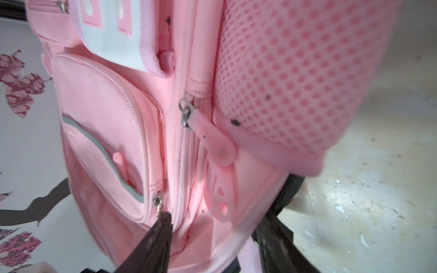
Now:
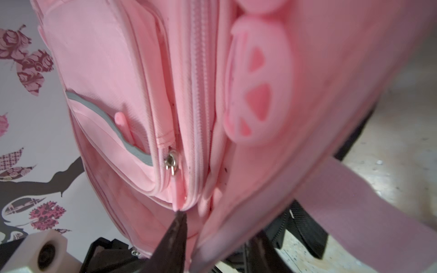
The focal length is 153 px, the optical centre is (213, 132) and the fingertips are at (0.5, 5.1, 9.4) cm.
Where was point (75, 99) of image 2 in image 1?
[71, 124]
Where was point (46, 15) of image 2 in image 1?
[55, 55]
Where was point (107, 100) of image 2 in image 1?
[106, 136]
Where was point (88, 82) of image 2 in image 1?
[87, 115]
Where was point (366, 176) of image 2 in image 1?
[330, 193]
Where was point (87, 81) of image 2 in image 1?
[86, 114]
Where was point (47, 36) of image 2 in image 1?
[52, 69]
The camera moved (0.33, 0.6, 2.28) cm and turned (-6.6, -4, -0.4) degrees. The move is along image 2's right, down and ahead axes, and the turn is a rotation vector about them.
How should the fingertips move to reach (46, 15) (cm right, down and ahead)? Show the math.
Match in image 1: (55, 55)
Lens distortion: small
Corrected for the turn = (55, 55) rotated by (6.6, 4, 0.4) degrees = (67, 37)
Parallax in y = 37 − 15 = 22 px
Pixels from centre = 37 − 132 = -95 px
Depth = (focal length × move down − pixels from centre × move ahead) / parallax = (153 × 0.6 − (-95) × 2.28) / 22 = (91.8 − (-216.6)) / 22 = 308.4 / 22 = 14.0 cm
Right of the camera ≈ -15.4 cm
Down from the camera ≈ -10.0 cm
Offset = (right, down, depth) − fingertips = (-15.4, -10.0, 14.0) − (0.5, 5.1, 9.4) = (-15.9, -15.1, 4.6) cm
Between the fingers? no
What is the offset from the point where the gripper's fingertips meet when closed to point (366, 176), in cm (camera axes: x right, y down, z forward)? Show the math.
Match in image 1: (330, 193)
Lens distortion: small
Corrected for the turn = (330, 193) rotated by (6.6, 4, 0.4) degrees = (342, 177)
Parallax in x = 342 − 366 = -24 px
Pixels from centre = 342 − 213 = 129 px
Depth = (focal length × move right − pixels from centre × move ahead) / parallax = (153 × 0.33 − 129 × 2.28) / (-24) = (50.49 − 294.12) / (-24) = -243.63 / (-24) = 10.2 cm
Right of the camera = (x − centre x) × depth / focal length = (366 − 213) × 10.2 / 153 = 10.2 cm
Down from the camera = (y − centre y) × depth / focal length = (176 − 132) × 10.2 / 153 = 2.9 cm
Offset = (right, down, depth) − fingertips = (10.2, 2.9, 10.2) − (0.5, 5.1, 9.4) = (9.7, -2.2, 0.8) cm
Between the fingers? no
